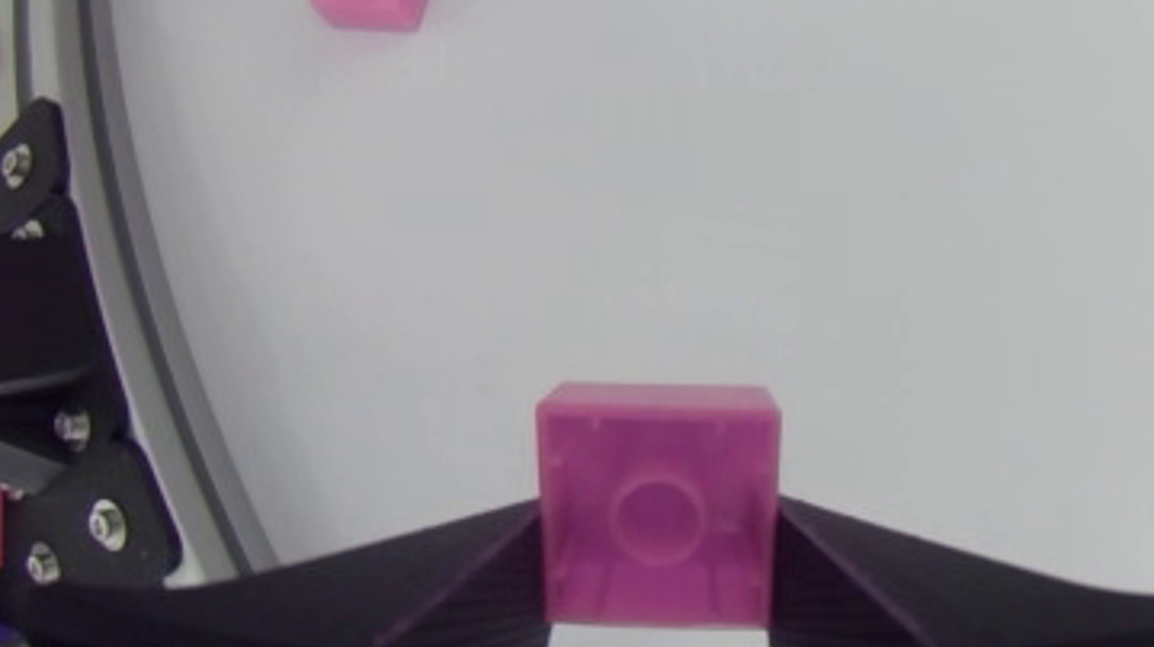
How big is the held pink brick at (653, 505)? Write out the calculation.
True size ≈ 3.1 cm
Endpoints: (541, 503), (778, 508)
Apparent size = sqrt((778 - 541)^2 + (508 - 503)^2) = 237 px
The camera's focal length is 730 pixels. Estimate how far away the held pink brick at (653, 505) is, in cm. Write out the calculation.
Distance from the camera = focal length * true size / apparent size = 730 * 3.1 / 237 = 9.5 cm
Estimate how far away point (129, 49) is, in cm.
21.2
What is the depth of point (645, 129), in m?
0.200
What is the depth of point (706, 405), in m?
0.091
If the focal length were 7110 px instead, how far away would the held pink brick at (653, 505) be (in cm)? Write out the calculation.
Distance from the camera = focal length * true size / apparent size = 7110 * 3.1 / 237 = 93.0 cm
